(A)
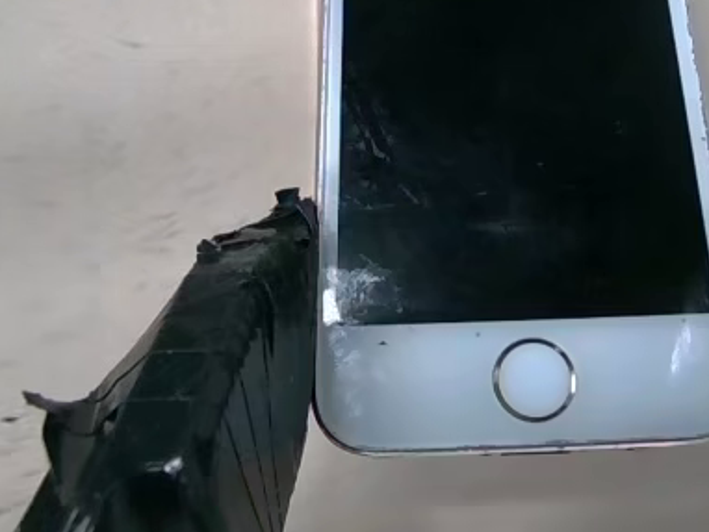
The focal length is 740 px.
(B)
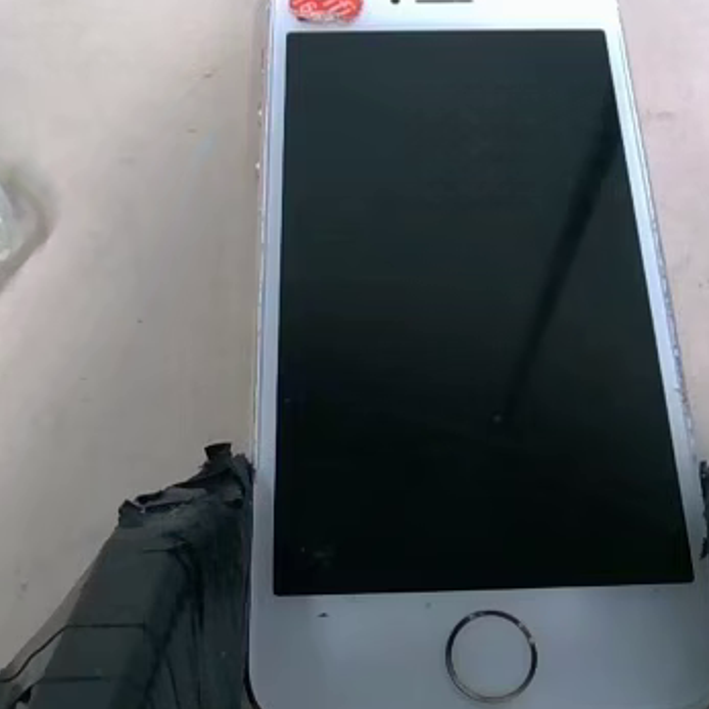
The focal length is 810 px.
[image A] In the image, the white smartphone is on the right.
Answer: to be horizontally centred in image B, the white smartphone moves left.
